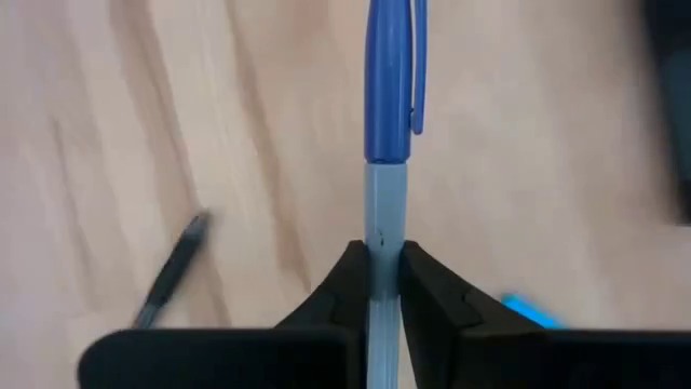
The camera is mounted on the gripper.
* **deeper of the blue-grey pen at [385, 120] and pixel [218, 128]:** Pixel [218, 128]
* **pixel [674, 136] ↔ the blue-grey pen at [385, 120] distance:** 162 millimetres
* **depth reading for pixel [601, 94]:** 170 millimetres
* **pixel [40, 69] depth value:** 189 millimetres
* **estimated depth of pixel [674, 136]:** 163 millimetres
* **pixel [97, 51] range from camera:** 187 millimetres
* **pixel [278, 152] range from camera:** 180 millimetres
* **pixel [526, 123] z distance from camera:** 172 millimetres
